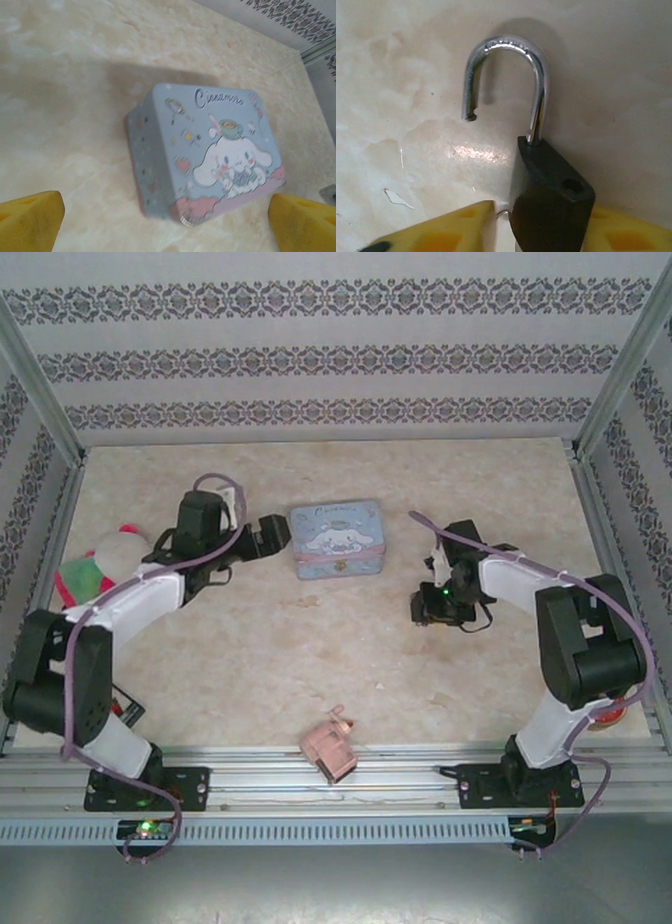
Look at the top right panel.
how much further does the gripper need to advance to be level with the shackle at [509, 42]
roughly 11 mm
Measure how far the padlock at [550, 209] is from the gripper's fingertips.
roughly 27 mm
